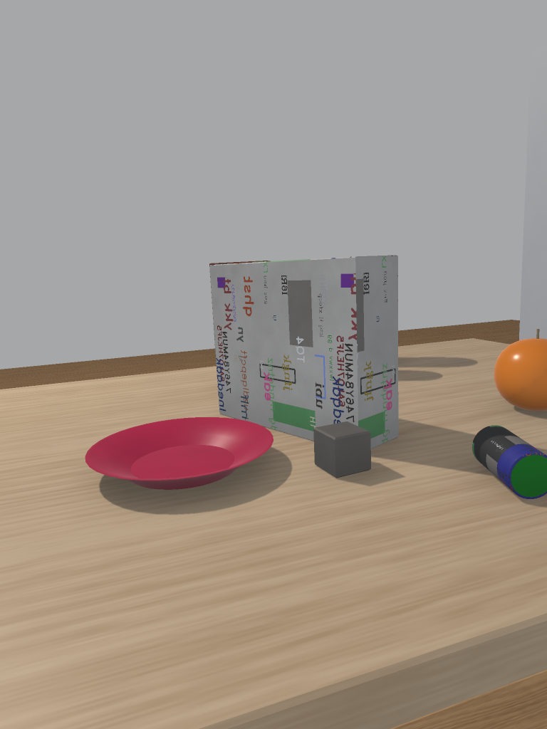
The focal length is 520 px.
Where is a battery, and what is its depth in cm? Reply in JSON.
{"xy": [512, 461], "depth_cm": 34.7}
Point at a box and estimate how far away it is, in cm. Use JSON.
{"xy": [308, 343], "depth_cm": 46.8}
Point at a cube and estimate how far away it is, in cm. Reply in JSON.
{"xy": [342, 448], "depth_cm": 39.6}
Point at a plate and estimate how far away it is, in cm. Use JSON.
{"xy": [179, 451], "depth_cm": 46.2}
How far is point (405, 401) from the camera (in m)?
0.608
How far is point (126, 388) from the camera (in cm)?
74.6
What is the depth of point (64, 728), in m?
0.190
